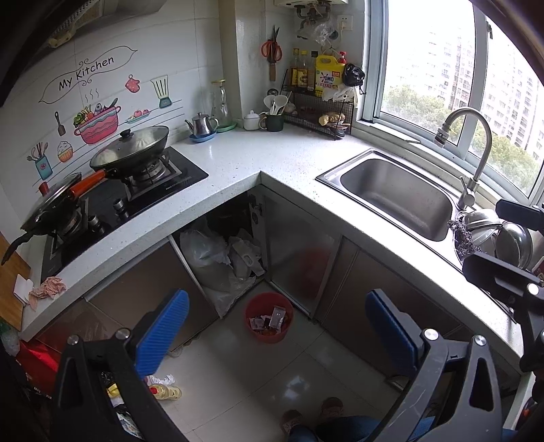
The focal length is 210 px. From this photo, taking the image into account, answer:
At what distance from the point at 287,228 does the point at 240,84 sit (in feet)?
2.35

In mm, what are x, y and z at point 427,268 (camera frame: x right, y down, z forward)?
(338, 88, 366)

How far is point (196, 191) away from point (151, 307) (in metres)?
0.46

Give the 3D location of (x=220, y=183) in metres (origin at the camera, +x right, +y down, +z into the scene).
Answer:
(-0.157, -0.133, 0.595)

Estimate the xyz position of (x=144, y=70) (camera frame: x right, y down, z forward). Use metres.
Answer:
(-0.550, -0.672, 0.568)

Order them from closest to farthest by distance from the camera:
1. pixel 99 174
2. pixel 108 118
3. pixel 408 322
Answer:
pixel 408 322, pixel 99 174, pixel 108 118

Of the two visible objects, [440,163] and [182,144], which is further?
[182,144]

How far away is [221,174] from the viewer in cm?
63.3

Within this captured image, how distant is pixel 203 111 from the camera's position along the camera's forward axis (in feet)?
2.93

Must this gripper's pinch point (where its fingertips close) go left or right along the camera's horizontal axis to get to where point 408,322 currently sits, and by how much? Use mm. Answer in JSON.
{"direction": "right", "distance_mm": 56}

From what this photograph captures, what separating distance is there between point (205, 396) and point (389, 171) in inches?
52.01

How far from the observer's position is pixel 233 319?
3.451 feet

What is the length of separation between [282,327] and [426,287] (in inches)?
30.77

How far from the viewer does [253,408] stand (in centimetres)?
70.5

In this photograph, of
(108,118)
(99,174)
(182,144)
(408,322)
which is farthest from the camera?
(182,144)

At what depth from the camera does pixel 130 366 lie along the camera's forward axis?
0.151 ft

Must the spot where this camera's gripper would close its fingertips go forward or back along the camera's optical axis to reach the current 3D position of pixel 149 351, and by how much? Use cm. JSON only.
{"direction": "back", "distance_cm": 6.8}

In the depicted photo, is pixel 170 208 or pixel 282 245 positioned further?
pixel 282 245

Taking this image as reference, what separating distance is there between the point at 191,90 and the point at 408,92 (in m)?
1.01

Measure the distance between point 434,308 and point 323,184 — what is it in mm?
459

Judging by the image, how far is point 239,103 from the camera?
2.886 ft

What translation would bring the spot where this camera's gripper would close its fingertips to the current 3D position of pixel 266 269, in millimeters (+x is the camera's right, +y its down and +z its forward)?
(-36, 168, 907)

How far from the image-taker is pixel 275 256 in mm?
881

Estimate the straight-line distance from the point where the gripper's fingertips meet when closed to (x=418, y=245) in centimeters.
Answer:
44.3

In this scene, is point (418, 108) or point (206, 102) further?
point (206, 102)

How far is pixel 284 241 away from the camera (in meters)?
0.75

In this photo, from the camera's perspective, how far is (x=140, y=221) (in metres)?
0.49
